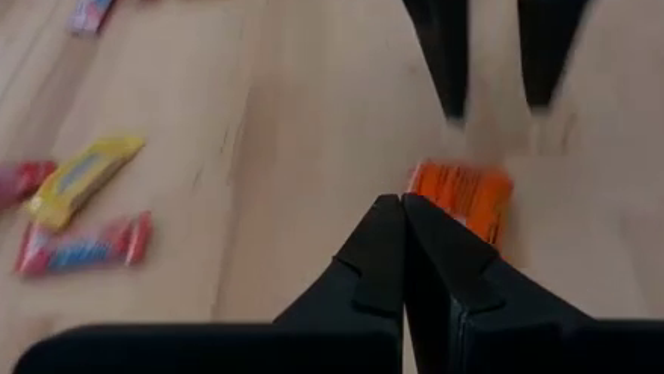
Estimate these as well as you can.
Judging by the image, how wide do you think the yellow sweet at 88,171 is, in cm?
Roughly 2.2 cm.
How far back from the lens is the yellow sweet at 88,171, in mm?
It's roughly 254 mm from the lens.
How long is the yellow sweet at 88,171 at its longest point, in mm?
59 mm end to end.
